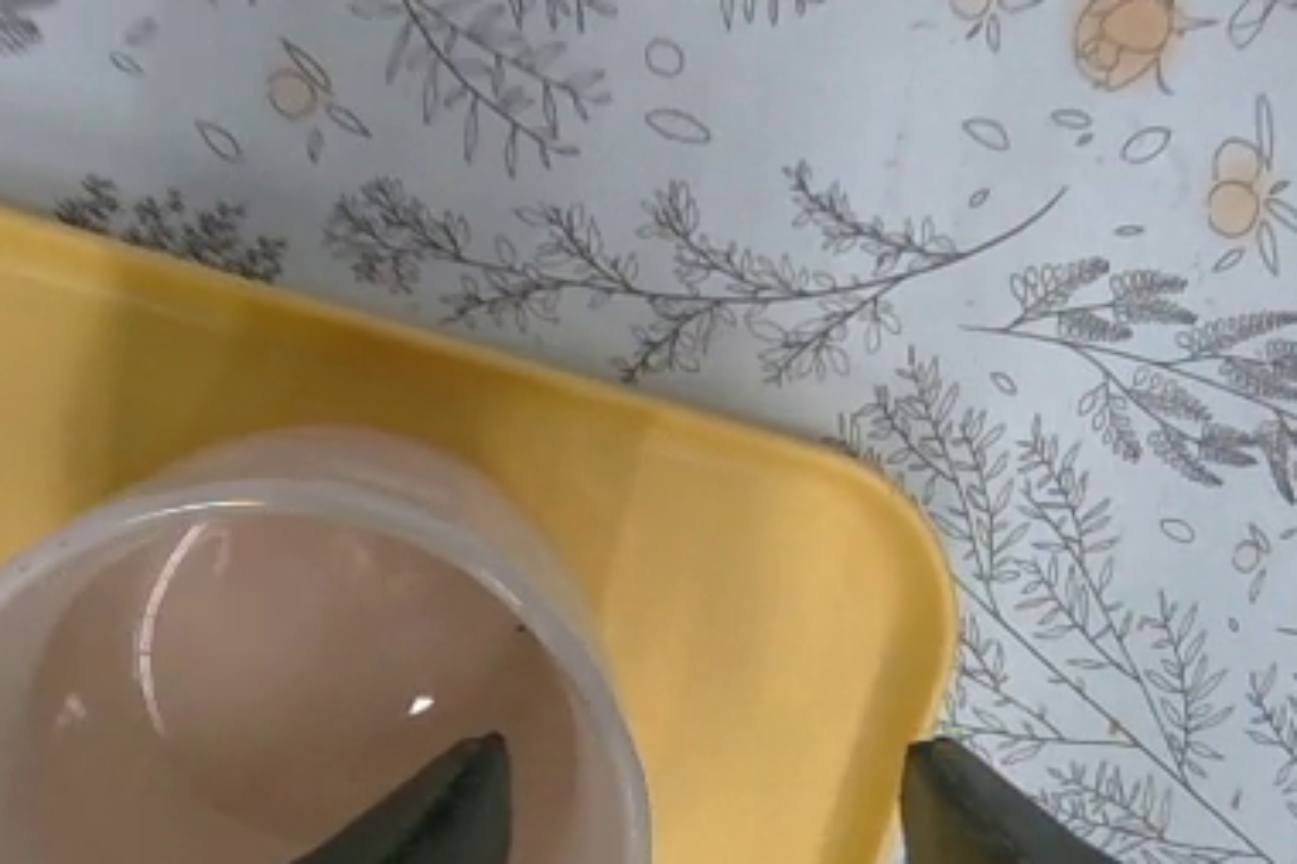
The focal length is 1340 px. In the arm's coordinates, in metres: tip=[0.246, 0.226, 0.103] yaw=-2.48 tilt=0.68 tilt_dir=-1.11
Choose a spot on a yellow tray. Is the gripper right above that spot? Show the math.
Yellow tray: pixel (752, 626)
Where the gripper would land: (627, 596)
Offset right in the image: about 0.024 m
Offset up in the image: about -0.007 m
Image right, in the arm's axes = (cos(yaw), sin(yaw)) = (cos(-2.48), sin(-2.48)) = (-0.789, -0.614)
Image up, in the arm's axes = (-sin(yaw), cos(yaw)) = (0.614, -0.789)
Move = offset right * image right + offset up * image up = 0.024 * (-0.789, -0.614) + (-0.007) * (0.614, -0.789) = (-0.023, -0.009) m
Goal = tip + move = (0.246, 0.226) + (-0.023, -0.009) = (0.223, 0.217) m
Length of the move = sqrt((-0.023)^2 + (-0.009)^2) = 0.025 m
Lined up (within 0.02 m)? 0.025 >= 0.02, so no
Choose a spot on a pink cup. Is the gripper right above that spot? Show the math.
Pink cup: pixel (240, 763)
Where the gripper would land: (627, 596)
Offset right in the image: about -0.069 m
Offset up in the image: about -0.027 m
Image right, in the arm's axes = (cos(yaw), sin(yaw)) = (cos(-2.48), sin(-2.48)) = (-0.789, -0.614)
Image up, in the arm's axes = (-sin(yaw), cos(yaw)) = (0.614, -0.789)
Move = offset right * image right + offset up * image up = -0.069 * (-0.789, -0.614) + (-0.027) * (0.614, -0.789) = (0.038, 0.064) m
Goal = tip + move = (0.246, 0.226) + (0.038, 0.064) = (0.284, 0.290) m
Length of the move = sqrt(0.038^2 + 0.064^2) = 0.074 m
Lined up (within 0.02 m)? 0.074 >= 0.02, so no
